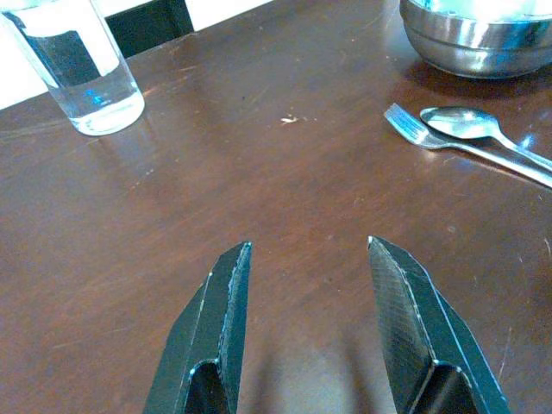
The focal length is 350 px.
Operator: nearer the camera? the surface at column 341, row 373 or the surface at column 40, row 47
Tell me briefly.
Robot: Closer: the surface at column 341, row 373
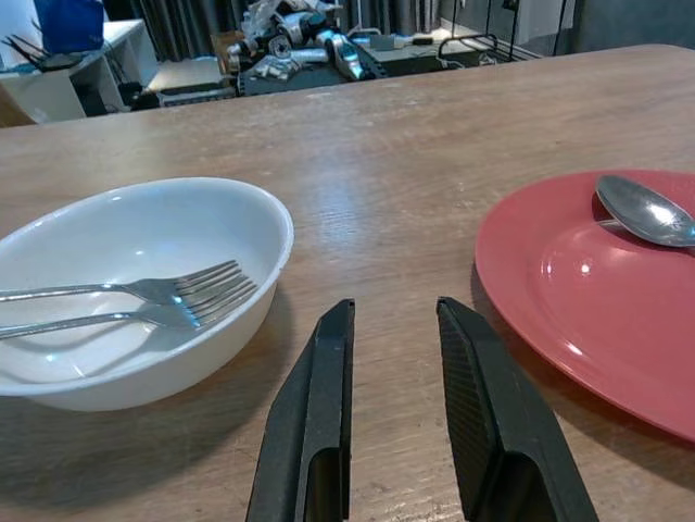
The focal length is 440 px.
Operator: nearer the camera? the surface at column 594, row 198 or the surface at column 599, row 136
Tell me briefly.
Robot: Closer: the surface at column 594, row 198
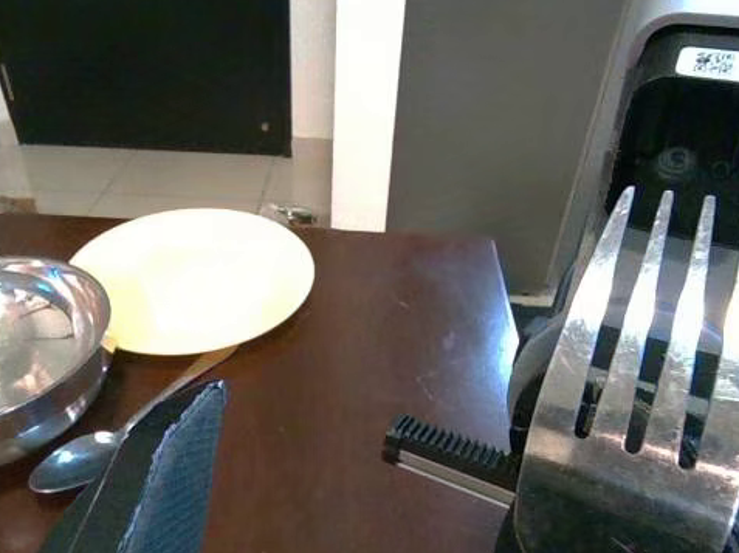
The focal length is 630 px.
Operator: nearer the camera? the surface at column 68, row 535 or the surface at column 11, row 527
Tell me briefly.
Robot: Closer: the surface at column 68, row 535
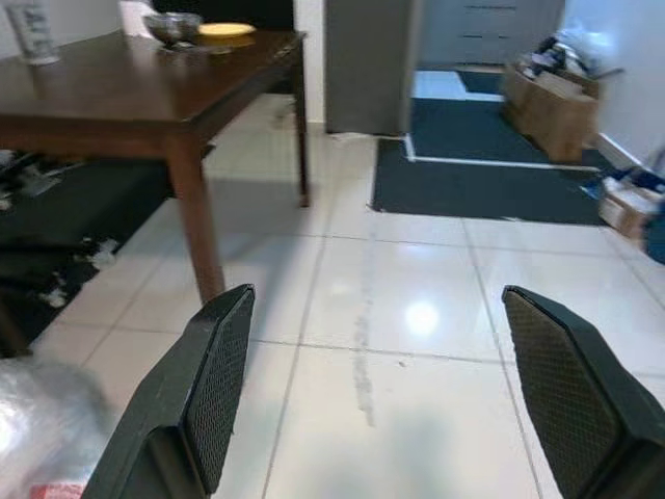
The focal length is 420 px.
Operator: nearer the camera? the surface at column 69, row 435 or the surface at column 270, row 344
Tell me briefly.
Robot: Closer: the surface at column 69, row 435
